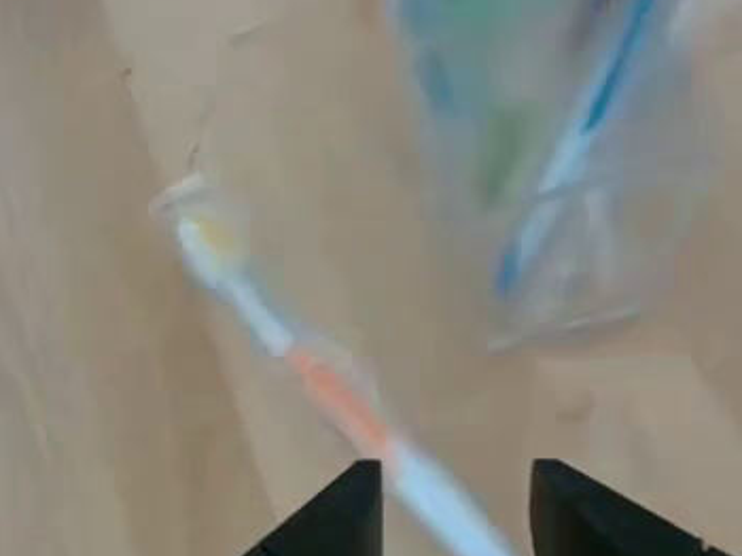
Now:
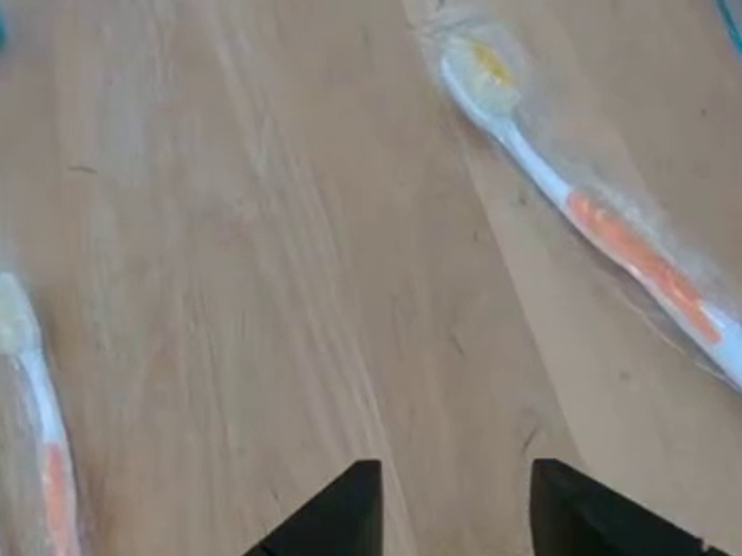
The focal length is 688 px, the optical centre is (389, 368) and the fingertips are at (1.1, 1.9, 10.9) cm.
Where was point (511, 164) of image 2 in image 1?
[241, 323]
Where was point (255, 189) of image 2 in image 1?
[23, 348]
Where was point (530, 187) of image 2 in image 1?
[257, 345]
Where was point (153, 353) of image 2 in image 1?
out of view
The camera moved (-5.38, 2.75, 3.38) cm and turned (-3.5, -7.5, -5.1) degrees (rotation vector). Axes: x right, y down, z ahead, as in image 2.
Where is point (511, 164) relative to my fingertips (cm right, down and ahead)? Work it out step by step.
Match in image 1: (241, 323)
Lens distortion: small
With the camera's turn undone = (241, 323) rotated by (3.5, 7.5, 5.1) degrees = (339, 273)
Shift in x = 339 − 511 = -172 px
Pixels from centre = 339 − 389 = -50 px
Depth = (focal length × move right − pixels from centre × move ahead) ÷ shift = (688 × (-5.38) − (-50) × 3.38) ÷ (-172) = (-3701.44 − (-169)) ÷ (-172) = -3532.44 ÷ (-172) = 20.5 cm
Right of the camera = (x − centre x) × depth ÷ focal length = (511 − 389) × 20.5 ÷ 688 = 3.6 cm
Down from the camera = (y − centre y) × depth ÷ focal length = (164 − 368) × 20.5 ÷ 688 = -6.1 cm
Offset = (right, down, depth) − fingertips = (3.6, -6.1, 20.5) − (1.1, 1.9, 10.9) = (2.5, -8.0, 9.6) cm
If I closed now, would that point be between the fingertips? no
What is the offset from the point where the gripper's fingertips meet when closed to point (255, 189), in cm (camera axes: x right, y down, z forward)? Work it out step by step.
Match in image 1: (23, 348)
Lens distortion: small
With the camera's turn undone = (23, 348) rotated by (3.5, 7.5, 5.1) degrees = (135, 281)
Shift in x = 135 − 255 = -120 px
Pixels from centre = 135 − 389 = -254 px
Depth = (focal length × move right − pixels from centre × move ahead) ÷ shift = (688 × (-5.38) − (-254) × 3.38) ÷ (-120) = (-3701.44 − (-858.52)) ÷ (-120) = -2842.92 ÷ (-120) = 23.7 cm
Right of the camera = (x − centre x) × depth ÷ focal length = (255 − 389) × 23.7 ÷ 688 = -4.6 cm
Down from the camera = (y − centre y) × depth ÷ focal length = (189 − 368) × 23.7 ÷ 688 = -6.2 cm
Offset = (right, down, depth) − fingertips = (-4.6, -6.2, 23.7) − (1.1, 1.9, 10.9) = (-5.7, -8.1, 12.8) cm
If I closed now, would that point be between the fingertips? no
